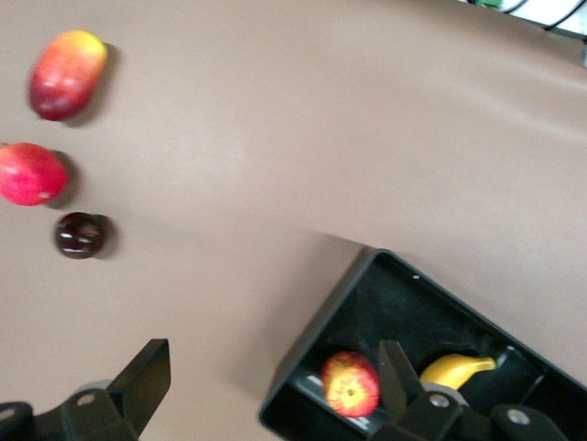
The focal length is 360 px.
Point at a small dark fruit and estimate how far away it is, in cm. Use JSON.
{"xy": [79, 234], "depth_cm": 44.0}
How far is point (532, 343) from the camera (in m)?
0.476
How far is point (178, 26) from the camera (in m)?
0.462
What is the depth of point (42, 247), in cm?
49.6
